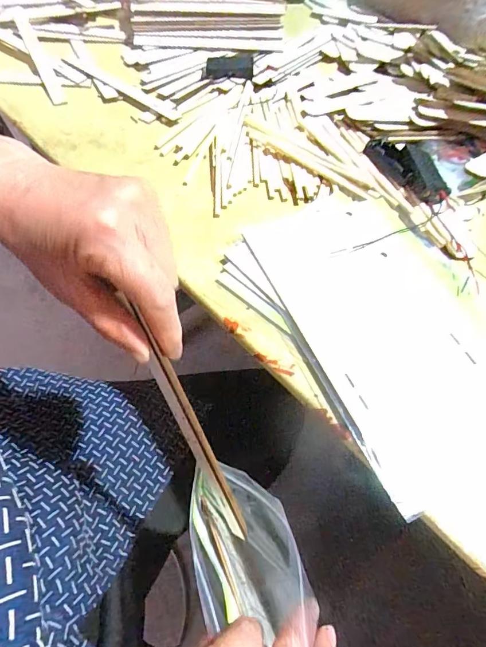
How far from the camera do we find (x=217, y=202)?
36.6cm

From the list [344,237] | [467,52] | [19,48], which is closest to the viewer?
[344,237]

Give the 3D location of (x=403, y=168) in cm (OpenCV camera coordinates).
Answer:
(15.3, -14.7, 37.9)

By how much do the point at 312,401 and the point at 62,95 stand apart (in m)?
0.44

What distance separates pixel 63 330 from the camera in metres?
1.06

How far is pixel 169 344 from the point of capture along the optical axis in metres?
0.23

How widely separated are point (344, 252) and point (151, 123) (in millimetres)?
267

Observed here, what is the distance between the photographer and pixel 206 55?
20.36 inches

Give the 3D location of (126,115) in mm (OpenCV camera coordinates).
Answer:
(-129, -229, 440)

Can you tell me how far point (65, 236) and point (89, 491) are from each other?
0.878 ft

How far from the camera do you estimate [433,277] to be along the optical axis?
32.2cm

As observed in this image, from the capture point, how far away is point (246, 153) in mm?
412

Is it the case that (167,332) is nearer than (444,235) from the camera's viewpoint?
Yes

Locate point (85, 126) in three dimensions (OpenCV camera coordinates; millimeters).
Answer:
(-164, -205, 414)

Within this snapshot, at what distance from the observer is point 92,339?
107.3 centimetres

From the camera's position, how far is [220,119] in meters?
0.44

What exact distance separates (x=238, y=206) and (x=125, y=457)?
0.887ft

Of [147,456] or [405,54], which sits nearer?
[147,456]

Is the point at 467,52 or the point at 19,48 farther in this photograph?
the point at 467,52

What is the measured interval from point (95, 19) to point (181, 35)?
13.5cm

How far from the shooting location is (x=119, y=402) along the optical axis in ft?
1.41

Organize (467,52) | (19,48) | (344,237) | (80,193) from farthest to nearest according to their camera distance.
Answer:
(467,52) > (19,48) > (344,237) > (80,193)

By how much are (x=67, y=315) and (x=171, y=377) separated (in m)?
0.93
